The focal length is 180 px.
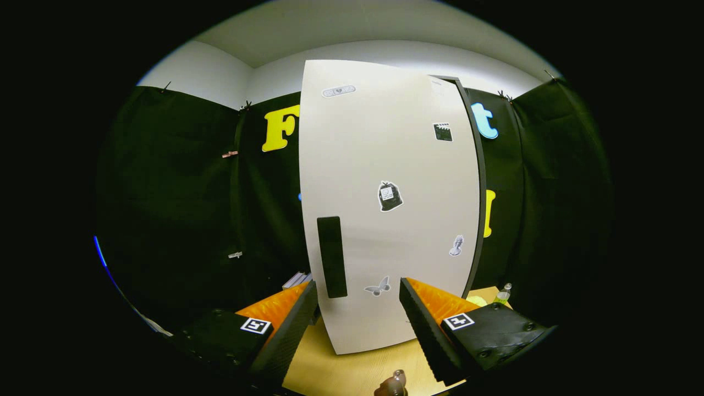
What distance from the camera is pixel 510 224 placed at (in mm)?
712

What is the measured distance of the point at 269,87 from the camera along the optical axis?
81.6 cm

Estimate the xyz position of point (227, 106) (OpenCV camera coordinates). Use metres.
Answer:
(-0.810, -0.715, 0.740)

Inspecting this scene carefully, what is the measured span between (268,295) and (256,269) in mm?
215

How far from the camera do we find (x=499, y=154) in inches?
26.95

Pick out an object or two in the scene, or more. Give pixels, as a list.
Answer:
- small clear bottle (503, 294)
- light wooden table (324, 368)

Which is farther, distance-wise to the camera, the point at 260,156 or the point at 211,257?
the point at 260,156

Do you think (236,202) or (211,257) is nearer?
(211,257)

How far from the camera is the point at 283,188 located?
0.85 m

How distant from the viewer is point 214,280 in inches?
24.76

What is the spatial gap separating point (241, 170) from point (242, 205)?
23.1 centimetres

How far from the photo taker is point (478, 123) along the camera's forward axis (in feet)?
2.23

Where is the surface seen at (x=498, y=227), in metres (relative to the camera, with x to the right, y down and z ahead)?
(0.749, 0.138, 0.731)

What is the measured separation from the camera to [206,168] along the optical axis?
2.213 feet

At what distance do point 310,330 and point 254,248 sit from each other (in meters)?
0.60

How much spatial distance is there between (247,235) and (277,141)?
605 millimetres

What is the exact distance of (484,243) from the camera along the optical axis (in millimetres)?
752

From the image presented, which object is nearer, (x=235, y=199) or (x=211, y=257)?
(x=211, y=257)
